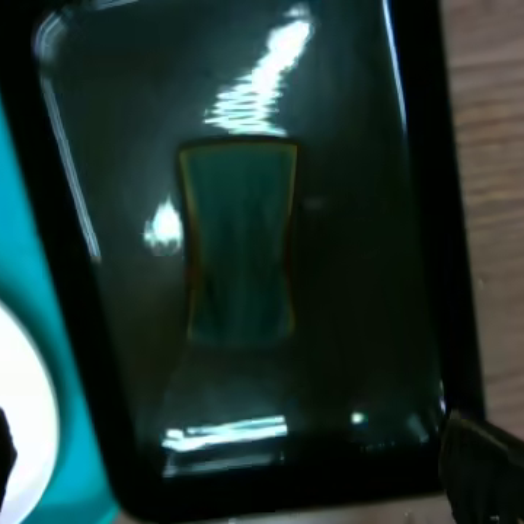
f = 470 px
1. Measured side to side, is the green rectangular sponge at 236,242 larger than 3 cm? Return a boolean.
True
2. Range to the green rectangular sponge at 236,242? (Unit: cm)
24.0
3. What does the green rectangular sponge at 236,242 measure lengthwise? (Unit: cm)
10.6
